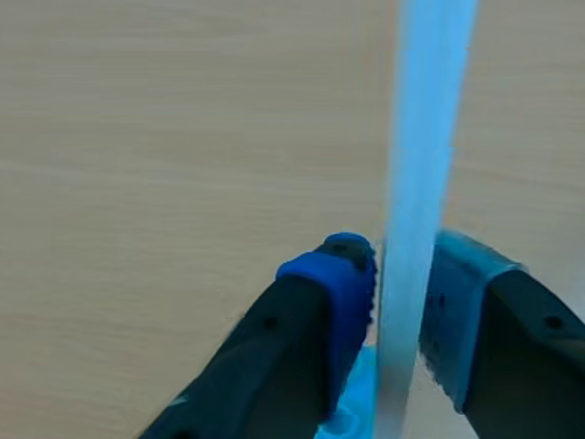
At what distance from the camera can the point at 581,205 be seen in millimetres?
225

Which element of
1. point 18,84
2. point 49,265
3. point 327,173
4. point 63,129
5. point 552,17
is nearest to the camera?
point 49,265

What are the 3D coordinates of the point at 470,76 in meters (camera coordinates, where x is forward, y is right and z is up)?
(0.281, 0.086, 0.069)

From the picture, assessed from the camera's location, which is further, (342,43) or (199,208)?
(342,43)

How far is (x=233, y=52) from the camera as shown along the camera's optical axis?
29.9cm

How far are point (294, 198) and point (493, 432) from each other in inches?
5.87

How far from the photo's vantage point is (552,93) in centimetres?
27.1

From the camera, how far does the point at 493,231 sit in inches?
8.63

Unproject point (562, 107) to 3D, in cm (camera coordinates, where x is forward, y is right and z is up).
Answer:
(26.5, 12.4, 5.2)

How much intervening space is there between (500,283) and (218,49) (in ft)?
0.779

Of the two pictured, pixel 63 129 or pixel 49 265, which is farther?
pixel 63 129

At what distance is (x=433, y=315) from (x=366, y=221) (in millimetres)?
113

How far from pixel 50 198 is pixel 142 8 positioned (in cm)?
13.7

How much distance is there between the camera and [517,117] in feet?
0.854

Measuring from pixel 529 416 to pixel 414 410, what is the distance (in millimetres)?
96

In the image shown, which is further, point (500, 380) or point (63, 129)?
point (63, 129)

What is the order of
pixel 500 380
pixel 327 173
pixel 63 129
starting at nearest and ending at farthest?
1. pixel 500 380
2. pixel 327 173
3. pixel 63 129

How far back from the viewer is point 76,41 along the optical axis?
0.310m

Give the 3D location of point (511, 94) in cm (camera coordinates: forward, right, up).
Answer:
(27.1, 10.2, 5.8)

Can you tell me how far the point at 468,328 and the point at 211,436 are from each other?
0.052m

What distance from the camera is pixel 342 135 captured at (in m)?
0.257

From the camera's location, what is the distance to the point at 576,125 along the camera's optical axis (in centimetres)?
25.6

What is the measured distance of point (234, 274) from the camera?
213 mm
